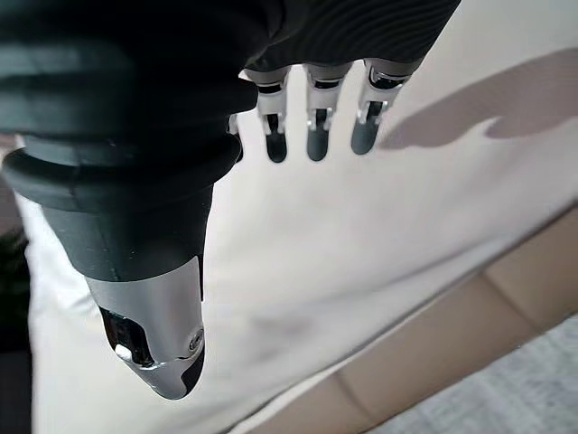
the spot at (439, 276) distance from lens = 29.5 centimeters
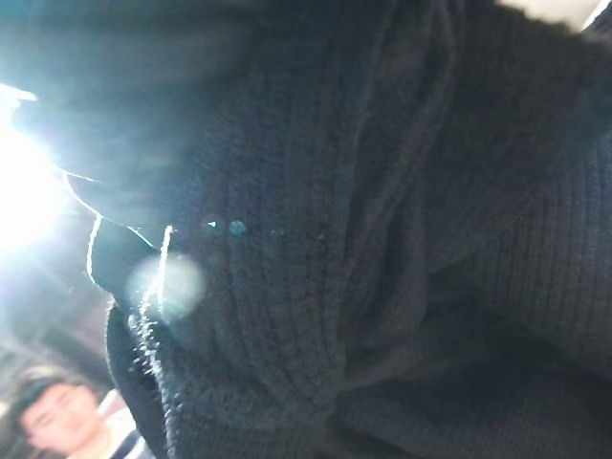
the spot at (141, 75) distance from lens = 6.5 centimeters
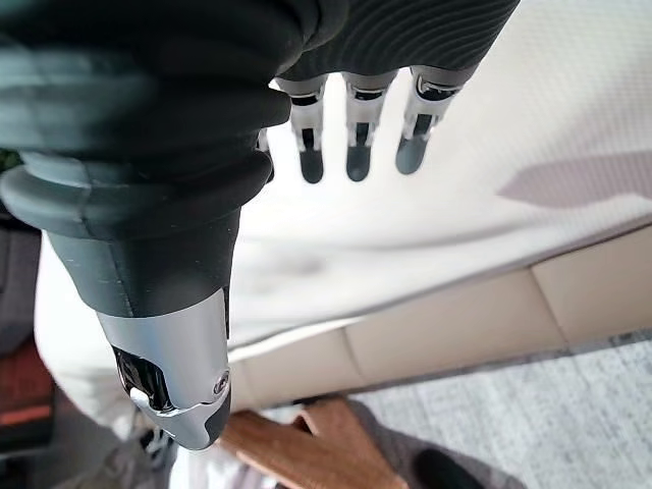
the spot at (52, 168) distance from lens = 4.9 centimeters
